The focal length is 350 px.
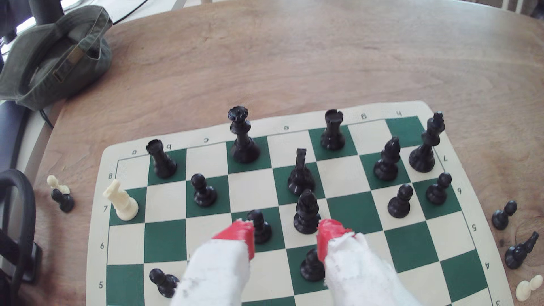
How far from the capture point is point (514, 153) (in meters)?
0.29

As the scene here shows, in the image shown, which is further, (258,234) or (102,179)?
(102,179)

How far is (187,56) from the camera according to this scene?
1.319ft

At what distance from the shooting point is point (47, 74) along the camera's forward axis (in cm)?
35.2

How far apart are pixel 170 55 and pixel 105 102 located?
0.341 ft

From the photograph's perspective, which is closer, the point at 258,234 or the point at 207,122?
the point at 258,234

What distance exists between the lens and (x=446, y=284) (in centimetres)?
21.9

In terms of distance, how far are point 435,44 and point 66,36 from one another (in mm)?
626

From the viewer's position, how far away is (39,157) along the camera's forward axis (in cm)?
33.9

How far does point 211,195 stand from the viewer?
0.27 m

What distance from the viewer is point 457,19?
0.45 m

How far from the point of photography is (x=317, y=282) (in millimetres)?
229

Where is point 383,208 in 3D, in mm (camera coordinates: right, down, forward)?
(76, 38, 263)

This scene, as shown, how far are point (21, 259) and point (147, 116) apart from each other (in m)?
0.21

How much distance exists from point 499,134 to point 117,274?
0.39 m

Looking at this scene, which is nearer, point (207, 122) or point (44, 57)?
point (207, 122)

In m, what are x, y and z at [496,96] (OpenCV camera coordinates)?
(0.253, -0.077, 0.341)
